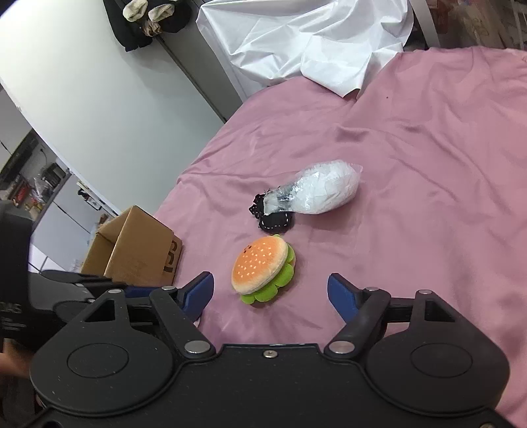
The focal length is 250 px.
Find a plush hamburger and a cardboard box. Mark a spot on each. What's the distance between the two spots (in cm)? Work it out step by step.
Plush hamburger: pixel (264, 266), depth ≈ 19.2 cm
Cardboard box: pixel (134, 250), depth ≈ 27.4 cm
Offset in the image plane ≈ 16.5 cm
Depth offset = 27.4 − 19.2 = 8.2 cm
Straight-line distance = √(offset in the image plane² + depth offset²) = √(16.5² + 8.2²) = 18.4 cm
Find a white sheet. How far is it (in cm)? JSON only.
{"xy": [339, 43], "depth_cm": 48.8}
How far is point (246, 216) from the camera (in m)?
0.30
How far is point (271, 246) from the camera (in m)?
0.20
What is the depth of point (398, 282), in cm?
14.5
